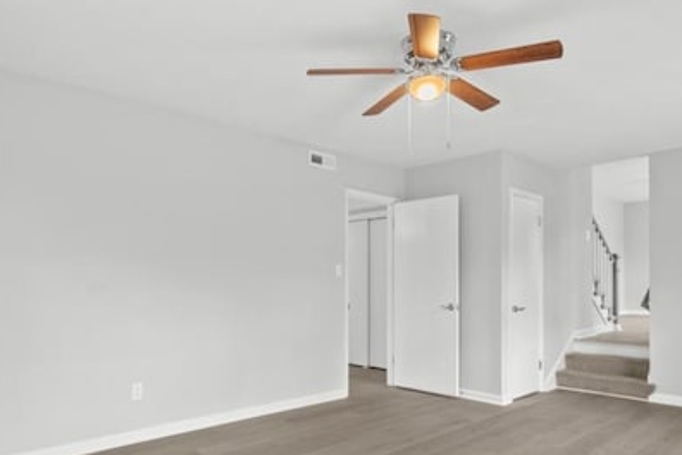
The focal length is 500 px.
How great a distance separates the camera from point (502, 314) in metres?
5.16

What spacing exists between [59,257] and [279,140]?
7.54 feet

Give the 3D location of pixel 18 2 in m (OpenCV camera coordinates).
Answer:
(-1.64, -1.13, 2.53)

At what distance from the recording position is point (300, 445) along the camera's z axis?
3.66 metres

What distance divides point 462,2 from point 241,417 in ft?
11.8

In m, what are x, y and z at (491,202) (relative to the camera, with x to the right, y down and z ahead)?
(1.56, -0.24, 5.38)

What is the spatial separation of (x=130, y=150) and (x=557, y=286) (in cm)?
509

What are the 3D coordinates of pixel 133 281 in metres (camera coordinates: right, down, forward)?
(-1.60, 0.42, 3.69)

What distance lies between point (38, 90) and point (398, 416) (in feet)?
12.9

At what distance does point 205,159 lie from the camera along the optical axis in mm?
4260

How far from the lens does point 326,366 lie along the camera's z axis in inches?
200

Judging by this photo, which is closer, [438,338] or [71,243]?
[71,243]

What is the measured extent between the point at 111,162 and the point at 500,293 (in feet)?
12.7

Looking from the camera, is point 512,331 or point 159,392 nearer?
point 159,392

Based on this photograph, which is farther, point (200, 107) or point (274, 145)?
point (274, 145)

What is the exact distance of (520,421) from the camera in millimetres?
4458

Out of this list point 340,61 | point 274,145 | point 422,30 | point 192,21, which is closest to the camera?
point 422,30

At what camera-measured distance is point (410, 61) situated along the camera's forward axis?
9.17 ft

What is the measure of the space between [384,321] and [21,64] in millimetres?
5069

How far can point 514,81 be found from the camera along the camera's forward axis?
359cm

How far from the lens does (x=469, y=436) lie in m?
3.96

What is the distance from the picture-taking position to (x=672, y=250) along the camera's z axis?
210 inches

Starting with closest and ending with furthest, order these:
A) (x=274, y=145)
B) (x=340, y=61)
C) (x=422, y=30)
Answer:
(x=422, y=30) < (x=340, y=61) < (x=274, y=145)
